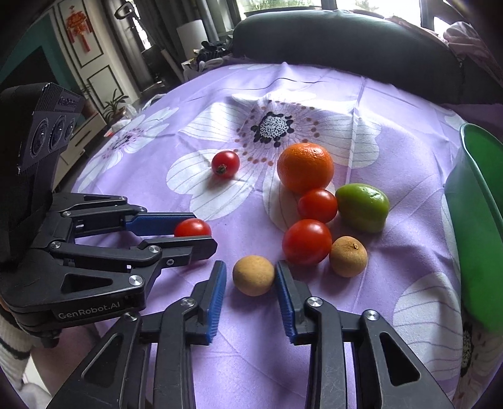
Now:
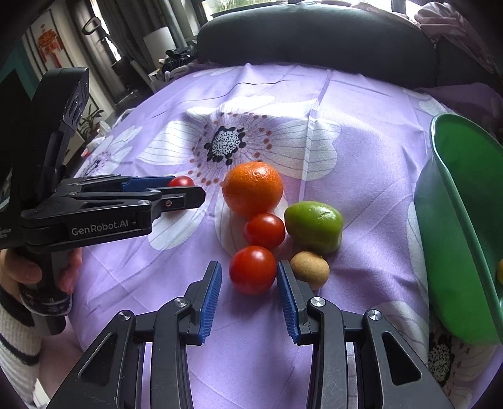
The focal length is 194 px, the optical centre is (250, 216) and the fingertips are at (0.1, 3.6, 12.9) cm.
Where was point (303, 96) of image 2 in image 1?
[342, 97]
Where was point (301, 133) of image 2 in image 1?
[347, 126]
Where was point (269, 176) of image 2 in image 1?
[326, 156]
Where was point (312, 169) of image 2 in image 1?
[357, 159]
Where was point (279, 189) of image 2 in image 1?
[332, 170]
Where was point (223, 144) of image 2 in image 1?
[272, 127]
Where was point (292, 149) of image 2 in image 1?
[338, 139]
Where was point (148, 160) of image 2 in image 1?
[192, 134]
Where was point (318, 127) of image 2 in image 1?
[362, 124]
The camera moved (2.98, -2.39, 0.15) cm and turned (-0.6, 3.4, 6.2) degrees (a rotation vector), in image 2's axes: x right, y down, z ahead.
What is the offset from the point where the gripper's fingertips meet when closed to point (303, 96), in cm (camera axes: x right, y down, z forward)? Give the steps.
In image 1: (342, 97)
Lens distortion: too large to triangulate
Depth by eye ≈ 23.8 cm
Right of the camera ≈ 7.7 cm
Down from the camera ≈ -17.5 cm
Offset = (right, down, depth) − fingertips = (7.7, -17.5, 23.8) − (0.1, 3.6, 12.9) = (7.6, -21.1, 10.9) cm
Between the fingers? no
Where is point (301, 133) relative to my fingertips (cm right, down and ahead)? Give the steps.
In image 1: (347, 126)
Lens distortion: too large to triangulate
Depth by eye ≈ 16.9 cm
Right of the camera ≈ 4.9 cm
Down from the camera ≈ -7.9 cm
Offset = (right, down, depth) − fingertips = (4.9, -7.9, 16.9) − (0.1, 3.6, 12.9) = (4.8, -11.5, 4.0) cm
Between the fingers? no
